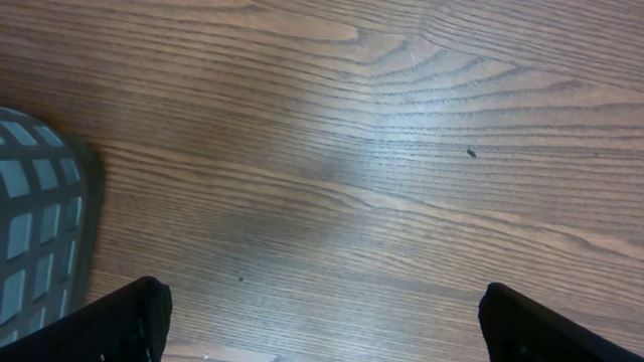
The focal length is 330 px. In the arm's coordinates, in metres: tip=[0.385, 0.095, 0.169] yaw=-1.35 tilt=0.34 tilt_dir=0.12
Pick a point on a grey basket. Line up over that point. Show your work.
Grey basket: pixel (45, 190)
Spot straight below the gripper: (314, 197)
Gap right in the picture ≈ -0.153 m
Gap up in the picture ≈ 0.017 m
Picture right, in the arm's axes = (cos(yaw), sin(yaw)) = (cos(-1.35), sin(-1.35)) = (0.219, -0.976)
Picture up, in the arm's axes = (-sin(yaw), cos(yaw)) = (0.976, 0.219)
Move = gap right × picture right + gap up × picture up = -0.153 × (0.219, -0.976) + 0.017 × (0.976, 0.219) = (-0.017, 0.153) m
New position = tip + move = (0.385, 0.095) + (-0.017, 0.153) = (0.368, 0.248) m
Length of the move = √((-0.017)² + 0.153²) = 0.154 m
Lined up before the move (within 0.02 m)? 0.154 ≥ 0.02, so no
